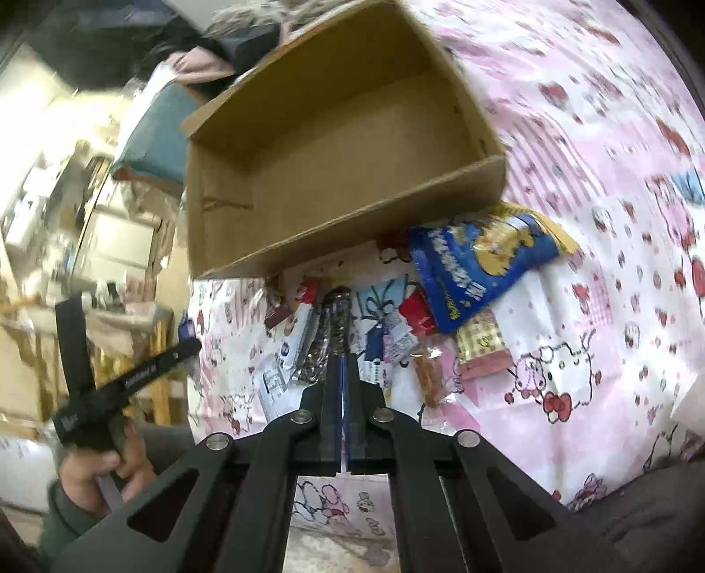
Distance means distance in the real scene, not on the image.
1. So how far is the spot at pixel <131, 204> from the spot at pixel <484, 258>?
41.3 inches.
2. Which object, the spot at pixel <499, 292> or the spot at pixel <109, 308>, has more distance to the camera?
The spot at pixel <109, 308>.
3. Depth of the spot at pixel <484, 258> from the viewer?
5.6 inches.
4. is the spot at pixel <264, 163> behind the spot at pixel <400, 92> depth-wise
Yes.
